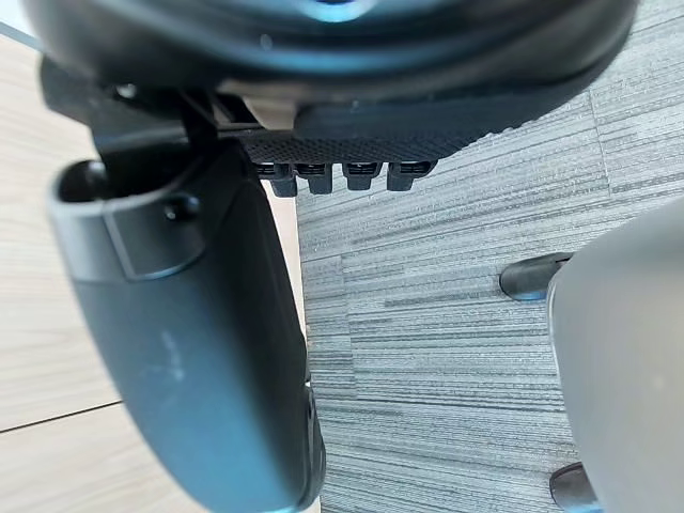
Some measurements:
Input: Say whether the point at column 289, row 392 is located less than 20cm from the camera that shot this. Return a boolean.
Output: True
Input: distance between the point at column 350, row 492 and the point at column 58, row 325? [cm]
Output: 62.5cm.
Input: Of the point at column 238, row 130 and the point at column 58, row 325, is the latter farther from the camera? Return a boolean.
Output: True
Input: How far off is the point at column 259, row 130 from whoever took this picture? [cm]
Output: 6.3cm.
